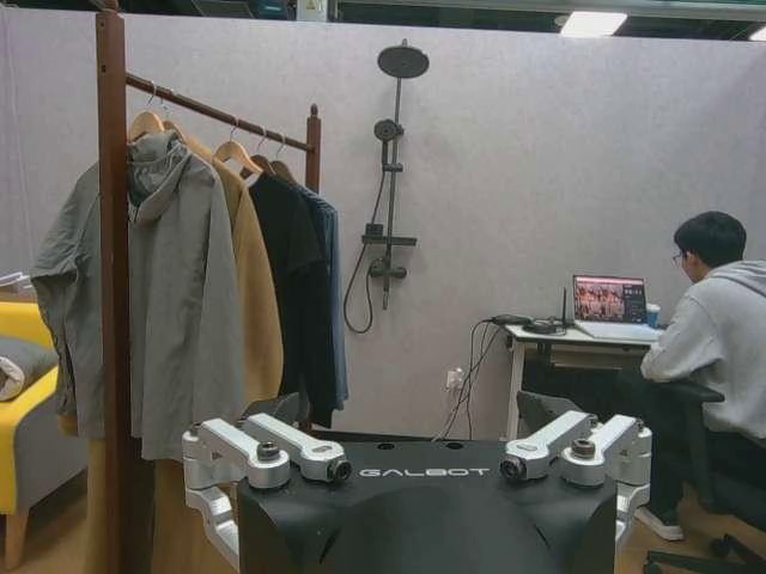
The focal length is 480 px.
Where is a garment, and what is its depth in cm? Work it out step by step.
Location: (299, 268)
Edges: (281, 182), (318, 422)
Size in pixels = √((318 − 281)² + (422 − 182)²) = 243 px
True size ≈ 64.6 cm
Depth = focal length × true size ÷ size in pixels = 480 × 64.6 ÷ 243 = 127.6 cm
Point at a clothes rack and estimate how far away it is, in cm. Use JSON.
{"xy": [123, 449], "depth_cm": 101.5}
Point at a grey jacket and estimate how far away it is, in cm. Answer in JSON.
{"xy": [187, 377], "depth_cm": 97.5}
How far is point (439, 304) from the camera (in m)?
2.481
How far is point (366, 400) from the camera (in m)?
2.545
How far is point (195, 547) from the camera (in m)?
1.052
